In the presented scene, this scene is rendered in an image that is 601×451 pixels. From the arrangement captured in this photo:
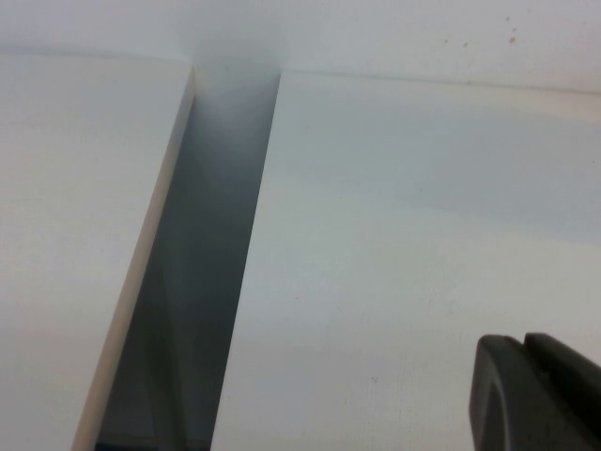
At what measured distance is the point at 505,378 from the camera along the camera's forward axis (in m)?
0.091

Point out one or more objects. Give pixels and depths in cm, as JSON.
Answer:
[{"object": "white table", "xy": [394, 235], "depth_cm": 40.0}]

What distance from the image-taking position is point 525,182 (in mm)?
460

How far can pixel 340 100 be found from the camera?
567 mm

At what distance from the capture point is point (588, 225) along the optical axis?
417mm

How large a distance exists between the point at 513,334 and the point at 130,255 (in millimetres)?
247

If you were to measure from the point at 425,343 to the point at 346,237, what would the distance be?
103mm

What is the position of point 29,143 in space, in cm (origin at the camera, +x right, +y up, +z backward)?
(-22.8, 7.7, -48.8)

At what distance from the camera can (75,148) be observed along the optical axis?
1.590ft

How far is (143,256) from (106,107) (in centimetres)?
21.5

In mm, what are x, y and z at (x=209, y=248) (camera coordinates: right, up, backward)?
(-122, -22, -791)

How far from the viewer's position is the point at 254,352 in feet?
1.025

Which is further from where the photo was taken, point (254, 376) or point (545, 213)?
point (545, 213)

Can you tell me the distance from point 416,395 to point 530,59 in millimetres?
434

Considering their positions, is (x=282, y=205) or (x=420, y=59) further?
(x=420, y=59)

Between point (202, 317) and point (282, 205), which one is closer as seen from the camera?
point (282, 205)

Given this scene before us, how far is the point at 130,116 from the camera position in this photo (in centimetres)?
53.6

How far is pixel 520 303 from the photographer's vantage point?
35.1 centimetres
